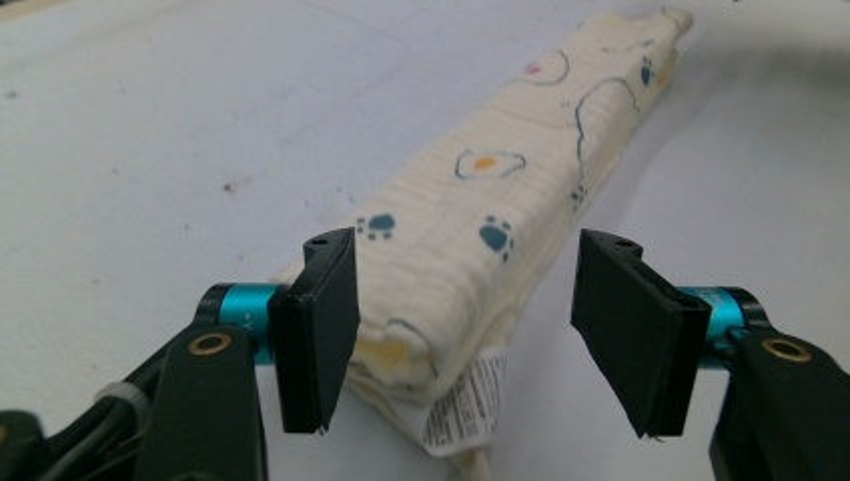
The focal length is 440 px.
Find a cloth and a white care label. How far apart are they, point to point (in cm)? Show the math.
Cloth: at (468, 221), depth ≈ 15.9 cm
White care label: at (452, 425), depth ≈ 13.2 cm
Gap across the image ≈ 6.4 cm
Depth gap = 15.9 − 13.2 = 2.7 cm
Total distance = √(gap across the image² + depth gap²) = √(6.4² + 2.7²) = 6.9 cm
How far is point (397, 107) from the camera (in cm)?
25.4
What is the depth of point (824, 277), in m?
0.192
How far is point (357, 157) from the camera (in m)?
0.225
